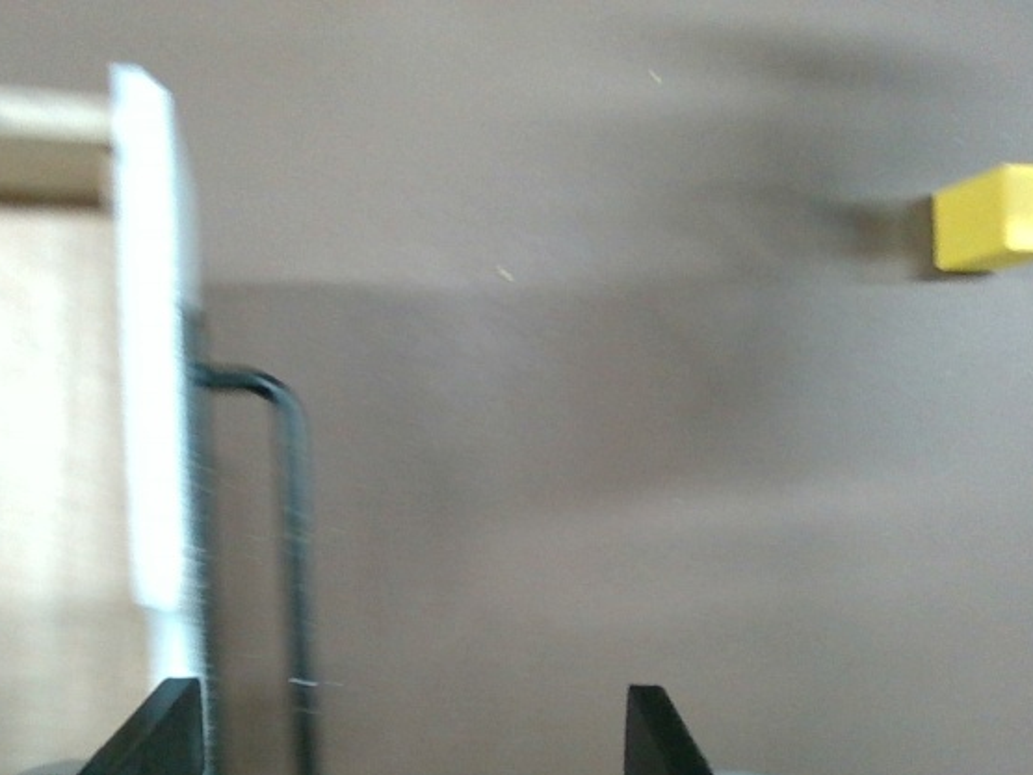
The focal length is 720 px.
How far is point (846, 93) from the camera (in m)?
0.447
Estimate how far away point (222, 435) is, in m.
0.367
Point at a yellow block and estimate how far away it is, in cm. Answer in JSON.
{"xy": [994, 214], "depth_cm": 42.5}
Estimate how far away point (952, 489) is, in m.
0.463
